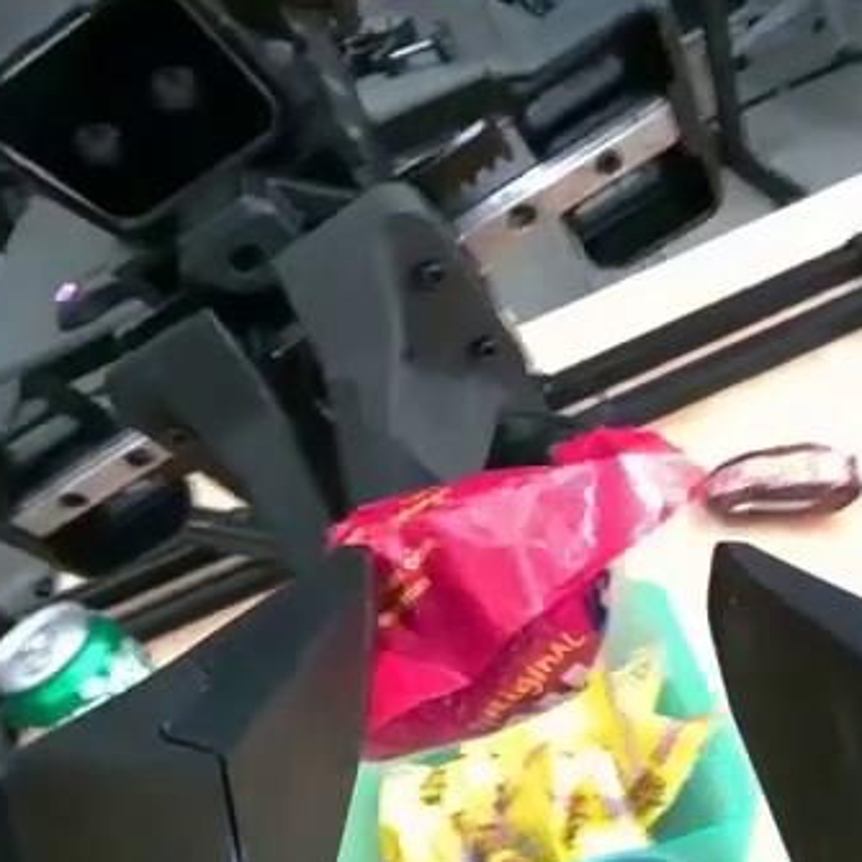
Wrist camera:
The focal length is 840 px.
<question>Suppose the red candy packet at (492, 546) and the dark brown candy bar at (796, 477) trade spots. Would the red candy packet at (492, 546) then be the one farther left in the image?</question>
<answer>no</answer>
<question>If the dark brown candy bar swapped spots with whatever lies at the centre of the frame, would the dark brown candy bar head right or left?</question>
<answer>left</answer>
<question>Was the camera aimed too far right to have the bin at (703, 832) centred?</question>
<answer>no</answer>
